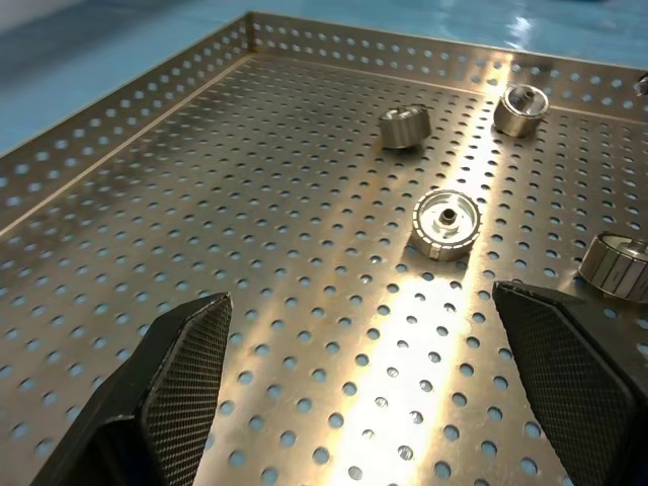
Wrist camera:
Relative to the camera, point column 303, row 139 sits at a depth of 0.33 m.
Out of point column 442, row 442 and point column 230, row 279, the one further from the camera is point column 230, row 279.
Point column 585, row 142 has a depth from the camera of 0.33 m.
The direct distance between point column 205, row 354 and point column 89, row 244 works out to 0.22 m.
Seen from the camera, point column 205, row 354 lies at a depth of 0.08 m.
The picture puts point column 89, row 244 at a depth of 0.26 m.
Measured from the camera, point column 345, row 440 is 0.18 m away.
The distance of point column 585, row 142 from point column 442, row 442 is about 0.28 m.
